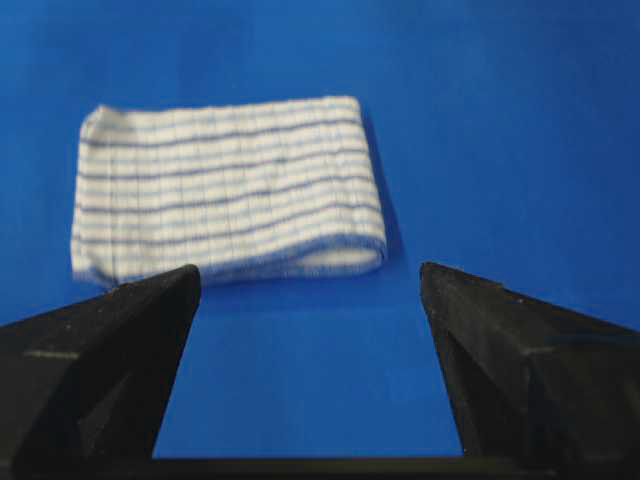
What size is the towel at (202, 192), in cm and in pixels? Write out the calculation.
Real size ≈ 17.9 cm
Edges: (75, 198), (377, 186)
Size in the image = √((377 - 75)² + (198 - 186)²) = 302 px
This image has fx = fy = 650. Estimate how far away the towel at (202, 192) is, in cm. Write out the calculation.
Depth = focal length · real size / size in the image = 650 · 17.9 / 302 = 38.5 cm
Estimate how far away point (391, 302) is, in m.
0.358
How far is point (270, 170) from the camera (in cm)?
40.6
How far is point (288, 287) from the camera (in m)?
0.362
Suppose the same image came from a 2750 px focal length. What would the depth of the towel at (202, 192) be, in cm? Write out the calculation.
Depth = focal length · real size / size in the image = 2750 · 17.9 / 302 = 163.0 cm
